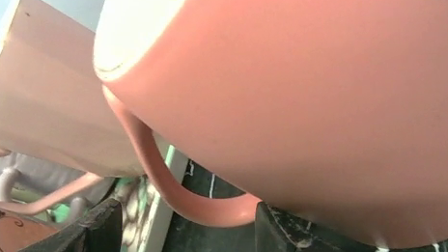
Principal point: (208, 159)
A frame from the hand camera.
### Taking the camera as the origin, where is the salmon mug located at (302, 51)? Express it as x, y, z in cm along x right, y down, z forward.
(1.8, -2.0, 7.9)

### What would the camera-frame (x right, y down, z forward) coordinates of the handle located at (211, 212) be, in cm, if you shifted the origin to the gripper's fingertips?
(0.9, 0.1, 0.0)

